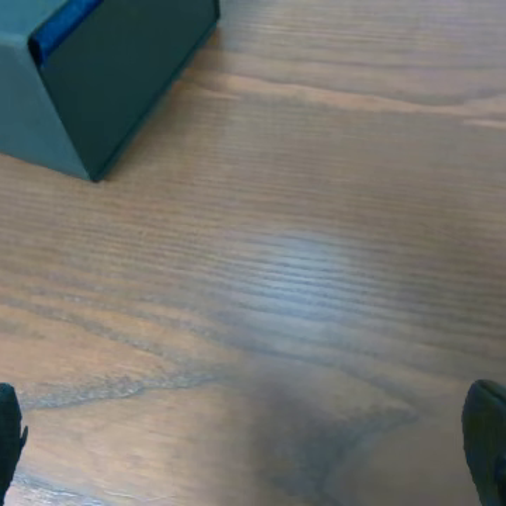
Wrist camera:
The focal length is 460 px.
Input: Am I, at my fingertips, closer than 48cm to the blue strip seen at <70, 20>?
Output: yes
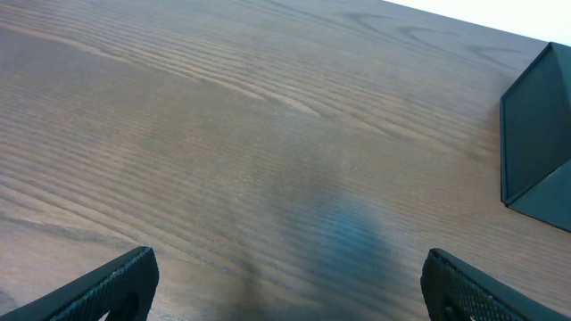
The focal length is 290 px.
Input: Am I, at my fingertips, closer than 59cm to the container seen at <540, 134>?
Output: yes
